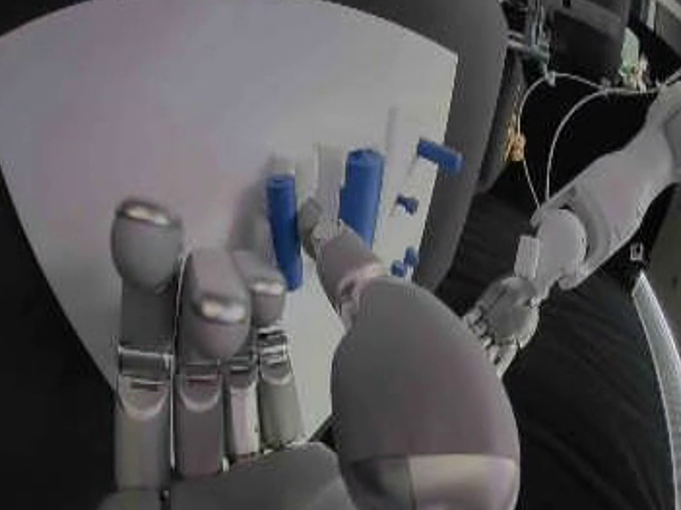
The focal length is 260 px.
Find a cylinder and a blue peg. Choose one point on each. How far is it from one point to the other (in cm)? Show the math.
Cylinder: pixel (363, 194), depth ≈ 14.7 cm
Blue peg: pixel (286, 225), depth ≈ 13.0 cm
Offset in the image plane ≈ 4.9 cm
Depth offset = 14.7 − 13.0 = 1.7 cm
Straight-line distance = √(offset in the image plane² + depth offset²) = √(4.9² + 1.7²) = 5.2 cm
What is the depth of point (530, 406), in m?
0.817
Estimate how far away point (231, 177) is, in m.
0.116
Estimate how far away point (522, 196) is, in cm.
202.9
